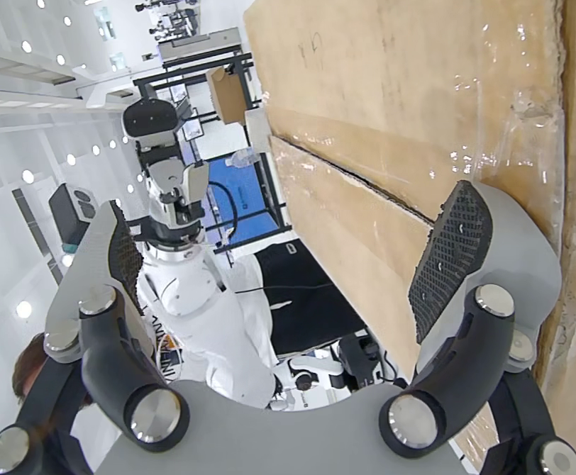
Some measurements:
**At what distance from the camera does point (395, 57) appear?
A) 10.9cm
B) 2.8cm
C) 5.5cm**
A

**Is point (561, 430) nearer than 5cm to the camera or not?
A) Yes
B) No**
B

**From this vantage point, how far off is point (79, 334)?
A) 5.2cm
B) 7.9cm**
B

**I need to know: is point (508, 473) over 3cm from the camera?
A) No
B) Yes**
B

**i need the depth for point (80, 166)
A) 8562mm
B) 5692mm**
B

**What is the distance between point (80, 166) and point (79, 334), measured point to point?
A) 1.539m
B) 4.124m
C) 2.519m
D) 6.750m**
D

